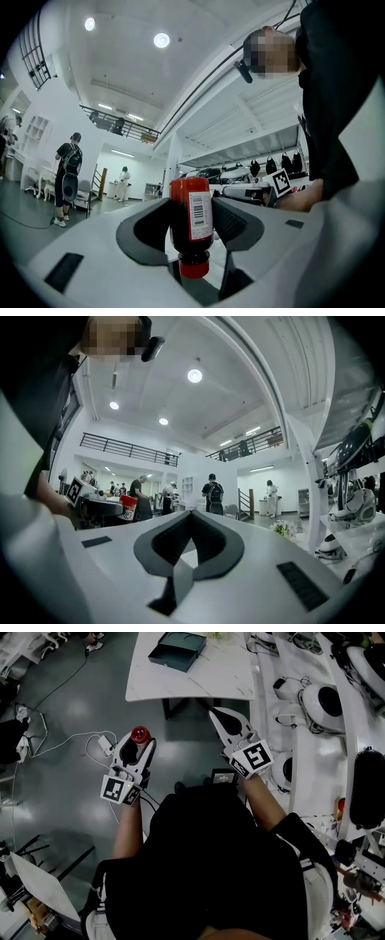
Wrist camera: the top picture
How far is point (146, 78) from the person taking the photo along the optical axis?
3599 millimetres

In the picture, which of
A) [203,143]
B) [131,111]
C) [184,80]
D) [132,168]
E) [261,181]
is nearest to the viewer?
[261,181]

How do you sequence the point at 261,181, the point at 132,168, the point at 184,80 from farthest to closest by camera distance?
the point at 132,168 → the point at 184,80 → the point at 261,181

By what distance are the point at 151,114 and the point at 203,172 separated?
684.0 cm

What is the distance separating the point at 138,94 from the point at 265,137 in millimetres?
6501

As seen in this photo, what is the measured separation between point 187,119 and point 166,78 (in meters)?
3.81

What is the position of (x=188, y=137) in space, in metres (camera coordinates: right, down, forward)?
(-0.096, -0.533, 2.886)

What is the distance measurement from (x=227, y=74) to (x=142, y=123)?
286.36 inches

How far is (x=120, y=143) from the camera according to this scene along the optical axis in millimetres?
3670

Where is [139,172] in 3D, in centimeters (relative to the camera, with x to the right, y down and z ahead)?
(-292.2, 104.2, 468.5)

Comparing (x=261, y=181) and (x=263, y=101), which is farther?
(x=263, y=101)

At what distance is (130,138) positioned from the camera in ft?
12.02

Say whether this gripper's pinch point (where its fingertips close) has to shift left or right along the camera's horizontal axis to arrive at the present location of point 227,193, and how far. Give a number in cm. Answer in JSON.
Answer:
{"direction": "right", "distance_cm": 9.0}

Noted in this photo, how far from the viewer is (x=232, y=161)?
145.8 cm

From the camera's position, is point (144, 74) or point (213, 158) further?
point (144, 74)

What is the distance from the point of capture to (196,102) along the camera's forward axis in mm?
1618

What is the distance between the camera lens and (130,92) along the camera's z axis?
426.7 centimetres

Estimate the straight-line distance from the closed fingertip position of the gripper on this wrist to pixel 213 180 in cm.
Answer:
101.2

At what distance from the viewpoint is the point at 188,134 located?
106.38 inches

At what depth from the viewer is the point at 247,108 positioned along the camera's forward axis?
4.440 feet

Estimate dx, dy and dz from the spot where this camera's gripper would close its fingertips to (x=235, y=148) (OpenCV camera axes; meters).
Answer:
(0.485, -0.116, 0.834)

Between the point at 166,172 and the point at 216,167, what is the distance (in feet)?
3.50

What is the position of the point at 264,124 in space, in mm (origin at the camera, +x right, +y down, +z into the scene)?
(1827, -743, 1841)

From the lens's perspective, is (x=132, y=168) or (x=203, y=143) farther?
(x=132, y=168)

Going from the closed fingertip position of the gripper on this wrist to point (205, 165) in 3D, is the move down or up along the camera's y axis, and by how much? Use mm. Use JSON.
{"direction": "down", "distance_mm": 180}

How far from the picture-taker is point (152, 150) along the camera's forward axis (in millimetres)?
4280

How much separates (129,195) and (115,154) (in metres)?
2.32
